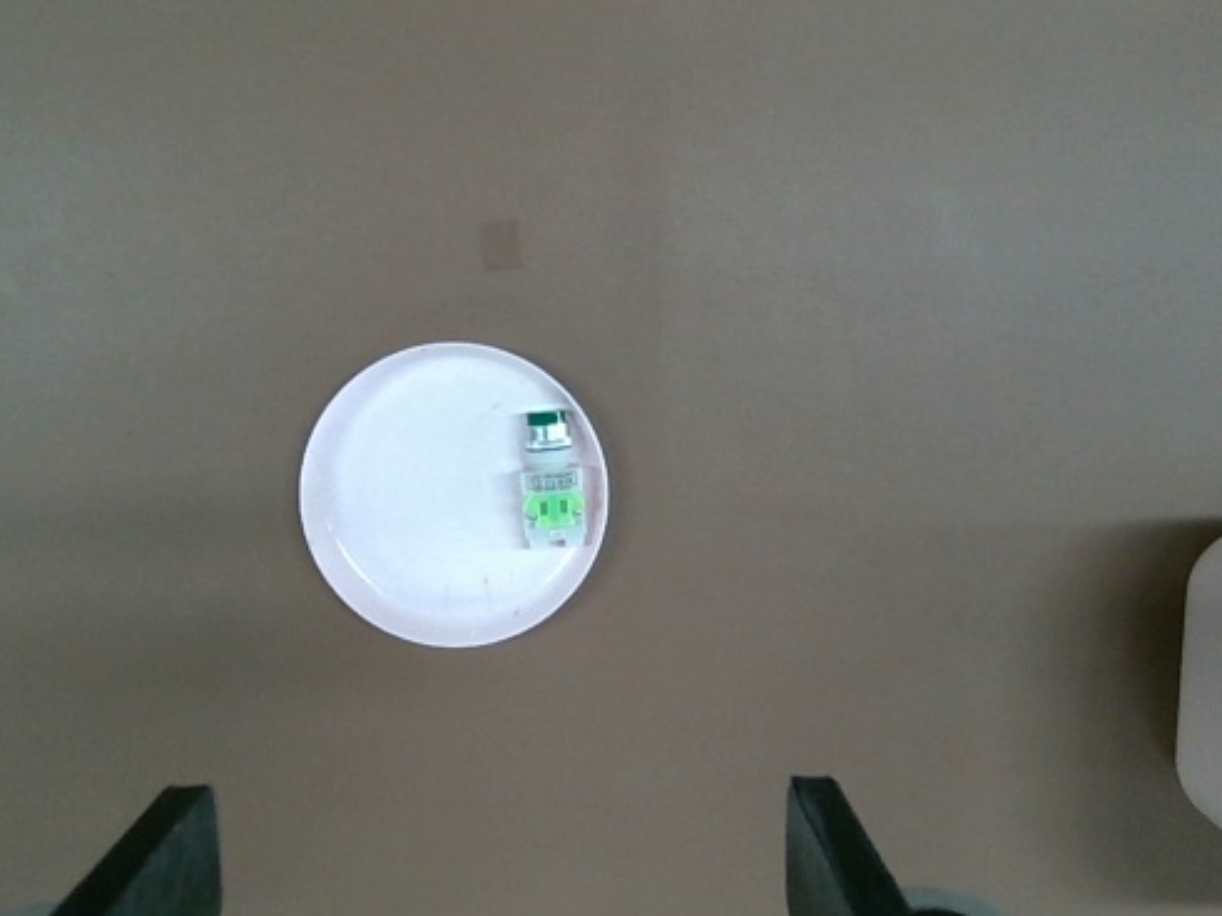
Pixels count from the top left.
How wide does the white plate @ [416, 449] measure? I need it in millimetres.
185 mm.
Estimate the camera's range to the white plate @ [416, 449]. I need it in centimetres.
59.0 cm.
